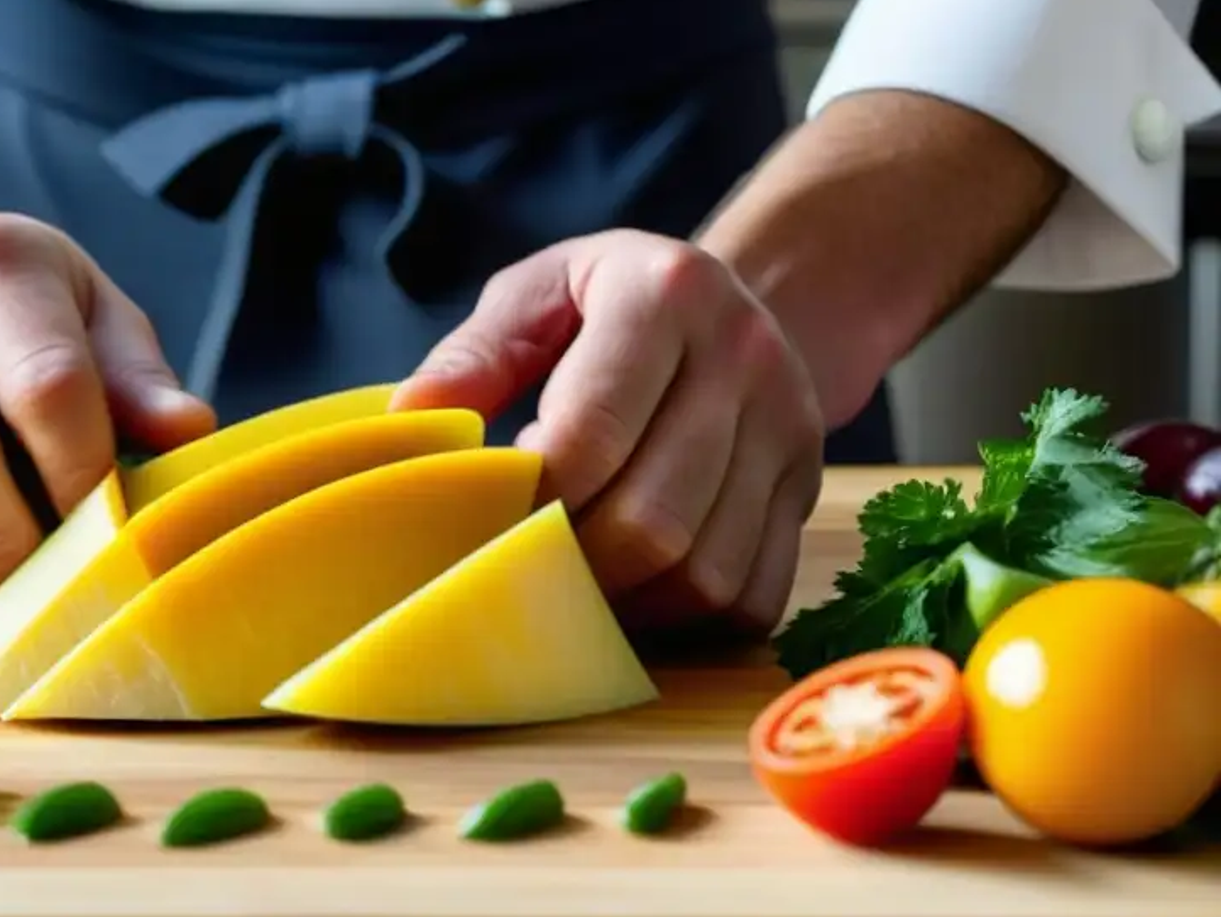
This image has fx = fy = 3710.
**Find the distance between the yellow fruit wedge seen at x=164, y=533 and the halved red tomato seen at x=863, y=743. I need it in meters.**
0.237 meters.

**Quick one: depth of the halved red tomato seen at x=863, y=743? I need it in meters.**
0.981 meters.

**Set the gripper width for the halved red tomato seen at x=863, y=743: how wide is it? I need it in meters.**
0.058 meters.

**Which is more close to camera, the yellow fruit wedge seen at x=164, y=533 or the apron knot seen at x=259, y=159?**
The yellow fruit wedge.

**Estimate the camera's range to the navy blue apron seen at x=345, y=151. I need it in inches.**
52.4 inches.

